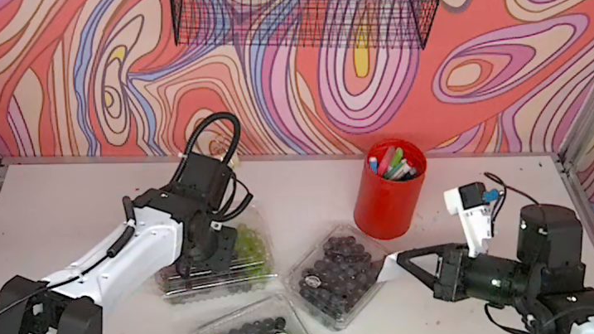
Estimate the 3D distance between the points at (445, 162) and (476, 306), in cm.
53.4
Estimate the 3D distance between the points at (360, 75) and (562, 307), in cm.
62.7
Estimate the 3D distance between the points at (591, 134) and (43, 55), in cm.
105.1
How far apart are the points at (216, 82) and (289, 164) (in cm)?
22.6
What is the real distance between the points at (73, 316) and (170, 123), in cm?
74.2
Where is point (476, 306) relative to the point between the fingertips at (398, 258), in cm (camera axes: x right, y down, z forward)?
8.3, 5.6, -6.7
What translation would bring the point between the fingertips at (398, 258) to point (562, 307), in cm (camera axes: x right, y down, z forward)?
12.0, 3.7, -20.4
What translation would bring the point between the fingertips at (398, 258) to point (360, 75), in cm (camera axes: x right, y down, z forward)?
0.2, -31.9, 29.8
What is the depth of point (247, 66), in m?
1.11
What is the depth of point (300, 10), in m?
1.02
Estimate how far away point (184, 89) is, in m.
1.14
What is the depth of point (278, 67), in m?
1.11
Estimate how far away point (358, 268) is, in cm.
99.0
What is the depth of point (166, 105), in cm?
116.9
